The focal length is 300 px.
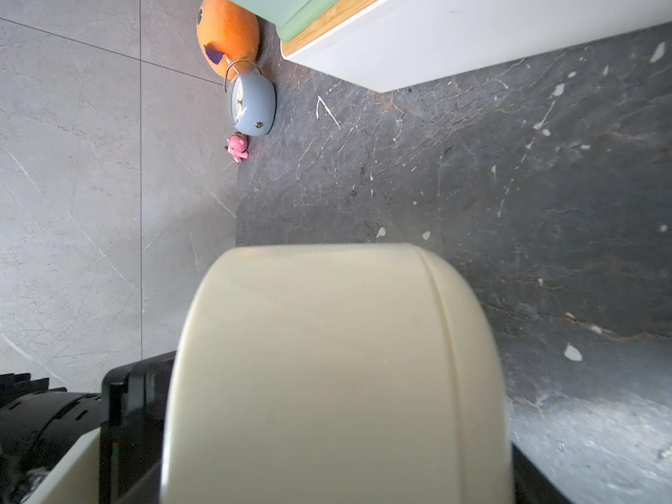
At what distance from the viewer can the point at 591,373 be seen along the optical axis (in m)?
0.145

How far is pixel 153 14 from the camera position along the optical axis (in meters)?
0.601

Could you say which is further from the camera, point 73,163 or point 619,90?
point 73,163

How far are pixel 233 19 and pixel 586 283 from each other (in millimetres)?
557

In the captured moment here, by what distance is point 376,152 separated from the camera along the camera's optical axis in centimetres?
27.3

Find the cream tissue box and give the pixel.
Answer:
(335,373)

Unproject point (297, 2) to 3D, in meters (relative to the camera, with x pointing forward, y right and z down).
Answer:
(0.174, -0.022, -0.137)

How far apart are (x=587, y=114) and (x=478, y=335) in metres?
0.145

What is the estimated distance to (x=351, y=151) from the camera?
0.306 m

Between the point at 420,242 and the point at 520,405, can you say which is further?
the point at 420,242

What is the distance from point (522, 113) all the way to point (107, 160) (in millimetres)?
706

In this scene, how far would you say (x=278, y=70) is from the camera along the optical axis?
458 mm

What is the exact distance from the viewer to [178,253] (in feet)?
2.256

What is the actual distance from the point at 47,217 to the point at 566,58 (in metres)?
0.769

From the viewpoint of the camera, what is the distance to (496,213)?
0.183 meters

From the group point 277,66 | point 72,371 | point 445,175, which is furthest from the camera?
point 72,371

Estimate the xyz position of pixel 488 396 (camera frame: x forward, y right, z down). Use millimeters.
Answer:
(62, 32, 28)

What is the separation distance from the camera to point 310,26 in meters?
0.181
